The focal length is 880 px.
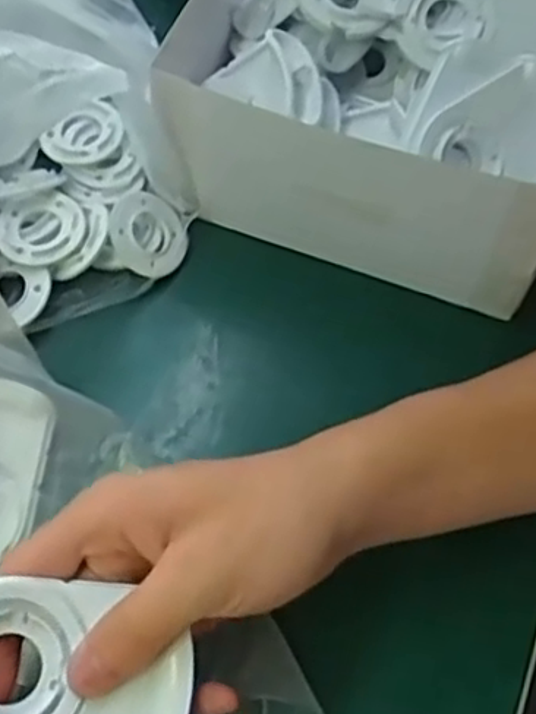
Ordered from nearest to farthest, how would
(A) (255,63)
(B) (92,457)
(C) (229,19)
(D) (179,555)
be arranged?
(D) (179,555)
(B) (92,457)
(A) (255,63)
(C) (229,19)

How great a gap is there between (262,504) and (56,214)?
213 millimetres

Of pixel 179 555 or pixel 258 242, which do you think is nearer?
pixel 179 555

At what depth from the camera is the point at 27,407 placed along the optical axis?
384 mm

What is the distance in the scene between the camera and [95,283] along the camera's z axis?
0.44 meters

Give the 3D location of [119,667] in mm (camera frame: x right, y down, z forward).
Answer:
(-47, 98, 284)

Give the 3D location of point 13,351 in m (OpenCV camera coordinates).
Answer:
(-0.113, -0.002, 0.385)

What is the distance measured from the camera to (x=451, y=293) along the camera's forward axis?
435 mm

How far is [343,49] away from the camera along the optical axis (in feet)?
1.48

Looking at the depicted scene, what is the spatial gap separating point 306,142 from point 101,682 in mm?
236

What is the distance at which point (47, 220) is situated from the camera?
0.44 m

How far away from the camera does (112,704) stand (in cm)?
29.0

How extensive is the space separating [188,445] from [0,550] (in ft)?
0.30

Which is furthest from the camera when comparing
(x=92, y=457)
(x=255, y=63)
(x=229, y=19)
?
(x=229, y=19)

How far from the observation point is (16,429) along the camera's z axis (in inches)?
15.03

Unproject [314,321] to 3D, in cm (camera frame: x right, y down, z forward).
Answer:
(2.4, -1.9, 46.1)

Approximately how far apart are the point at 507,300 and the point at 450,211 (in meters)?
0.07

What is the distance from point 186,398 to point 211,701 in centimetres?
14.8

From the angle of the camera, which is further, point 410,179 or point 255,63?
point 255,63

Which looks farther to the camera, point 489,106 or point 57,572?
point 489,106

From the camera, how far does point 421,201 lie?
1.269ft

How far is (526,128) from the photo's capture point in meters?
0.41

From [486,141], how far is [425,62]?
0.06m
